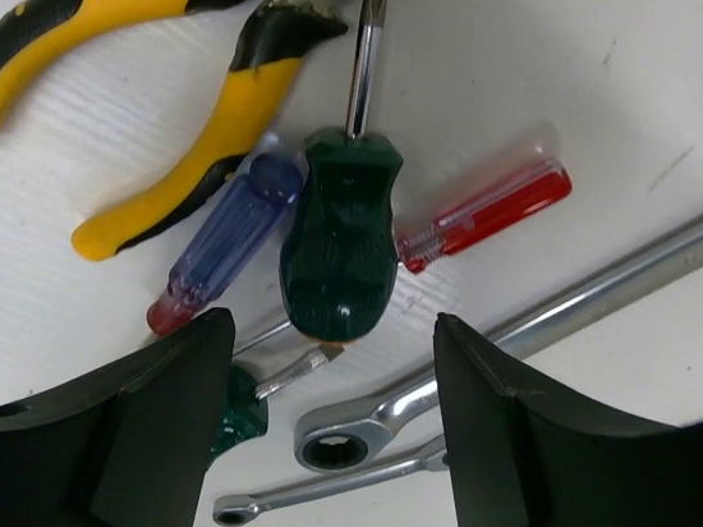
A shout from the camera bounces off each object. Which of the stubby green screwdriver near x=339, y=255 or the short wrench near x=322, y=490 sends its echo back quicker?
the stubby green screwdriver
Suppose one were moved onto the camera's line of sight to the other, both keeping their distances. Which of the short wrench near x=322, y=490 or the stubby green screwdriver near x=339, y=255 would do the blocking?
the stubby green screwdriver
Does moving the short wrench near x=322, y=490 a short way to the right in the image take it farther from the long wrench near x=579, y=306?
no
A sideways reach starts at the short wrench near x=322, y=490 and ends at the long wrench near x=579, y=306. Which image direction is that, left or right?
right
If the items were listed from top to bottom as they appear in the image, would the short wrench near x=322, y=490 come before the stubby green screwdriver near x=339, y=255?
no
